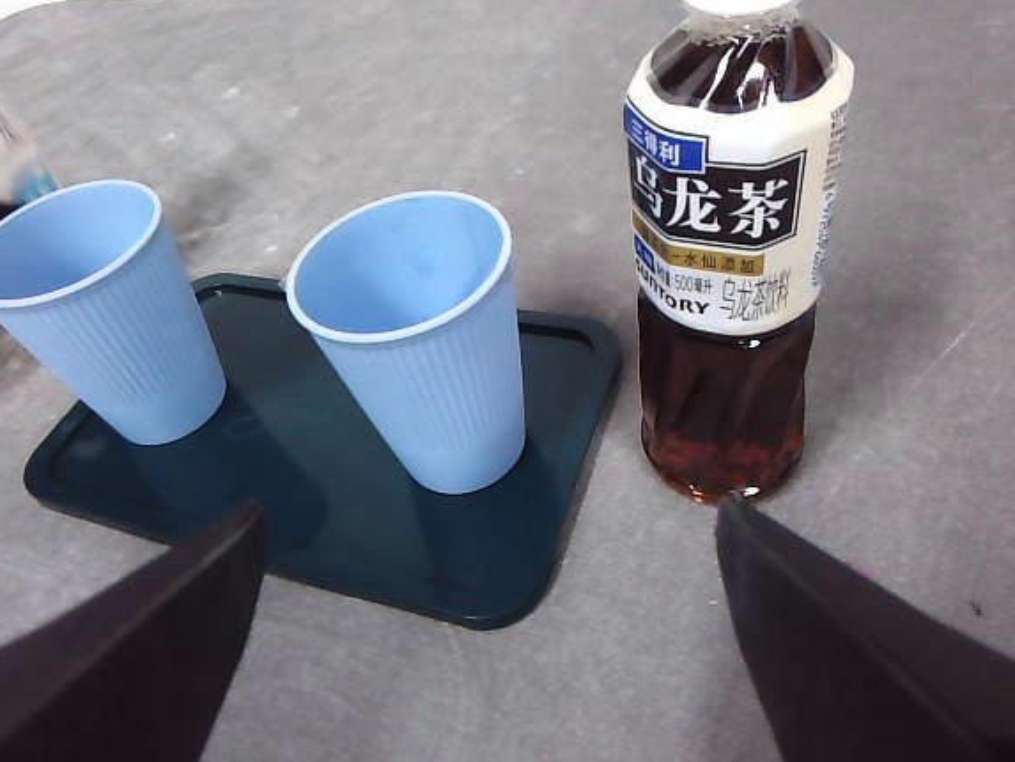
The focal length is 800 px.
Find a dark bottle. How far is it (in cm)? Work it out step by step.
Location: (728, 248)
Edges: (631, 204), (825, 231)
Apparent size = sqrt((825 - 631)**2 + (231 - 204)**2) = 196 px
True size ~ 5.4 cm
Distance from the camera = focal length * true size / apparent size = 800 * 5.4 / 196 = 22.0 cm
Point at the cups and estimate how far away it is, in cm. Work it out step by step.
Location: (98, 311)
Edges: (55, 372), (174, 241)
Apparent size = sqrt((174 - 55)**2 + (372 - 241)**2) = 177 px
True size ~ 7.4 cm
Distance from the camera = focal length * true size / apparent size = 800 * 7.4 / 177 = 33.4 cm
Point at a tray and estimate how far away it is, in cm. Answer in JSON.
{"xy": [317, 514], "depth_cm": 33.9}
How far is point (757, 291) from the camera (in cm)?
23.0
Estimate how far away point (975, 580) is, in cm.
27.8
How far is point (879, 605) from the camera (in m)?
0.088
